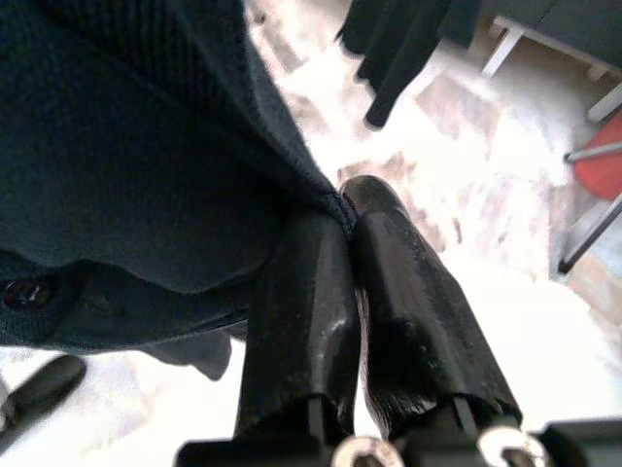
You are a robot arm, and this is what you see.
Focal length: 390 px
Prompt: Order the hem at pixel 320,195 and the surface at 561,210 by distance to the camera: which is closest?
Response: the hem at pixel 320,195

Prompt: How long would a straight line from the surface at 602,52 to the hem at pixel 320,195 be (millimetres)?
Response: 1254 mm

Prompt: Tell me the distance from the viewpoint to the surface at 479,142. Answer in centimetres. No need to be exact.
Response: 107 cm

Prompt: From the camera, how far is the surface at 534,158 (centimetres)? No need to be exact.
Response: 108 cm

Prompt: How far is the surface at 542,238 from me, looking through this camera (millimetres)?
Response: 946 mm

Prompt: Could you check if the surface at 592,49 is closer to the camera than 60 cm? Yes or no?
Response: no

